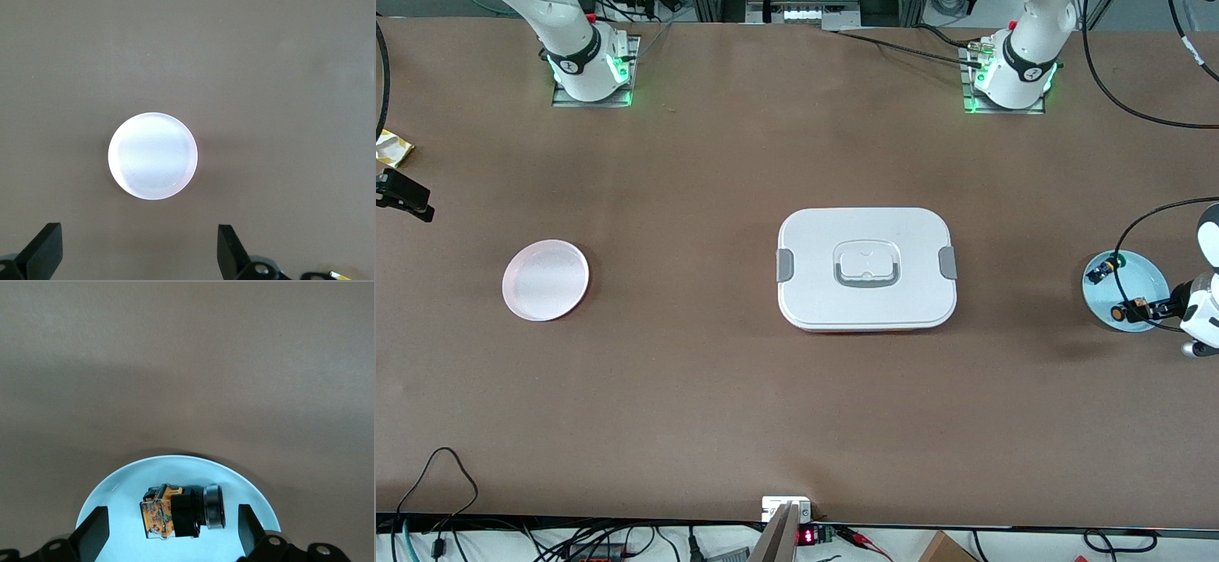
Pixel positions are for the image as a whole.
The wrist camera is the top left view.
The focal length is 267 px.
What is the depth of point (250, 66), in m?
0.55
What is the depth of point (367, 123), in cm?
56.4
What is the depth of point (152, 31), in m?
0.53
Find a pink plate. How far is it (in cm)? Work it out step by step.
Position in the image: (153, 156)
Edges: (107, 156), (197, 156)
Size in pixels = 197 - 107 = 90 px
True size ≈ 18.6 cm
Distance = focal length × true size / size in pixels = 267 × 18.6 / 90 = 55.2 cm
